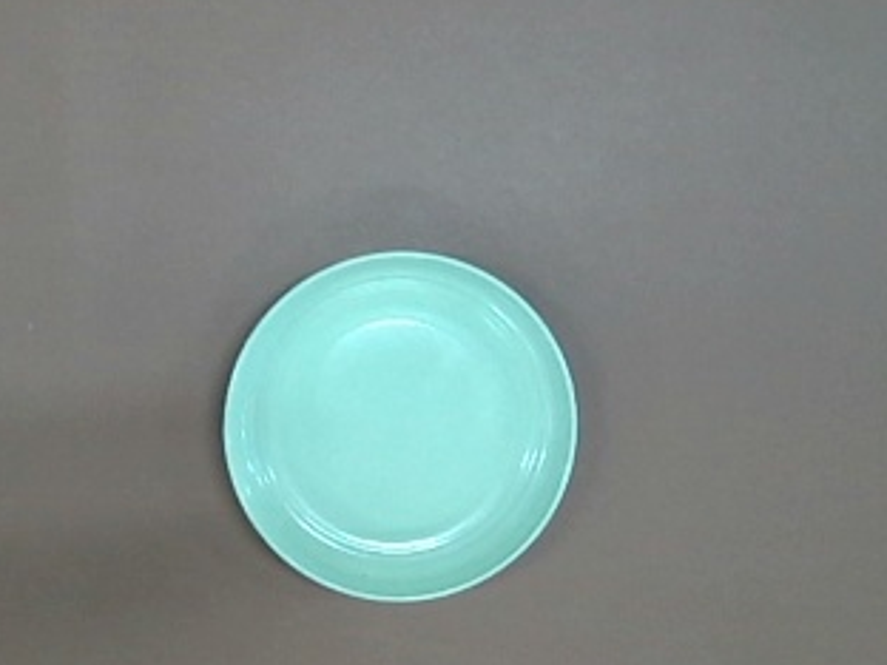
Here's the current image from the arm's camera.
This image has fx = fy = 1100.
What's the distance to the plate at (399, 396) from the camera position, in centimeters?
Estimated at 63.4 cm.
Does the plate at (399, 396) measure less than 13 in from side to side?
Yes.
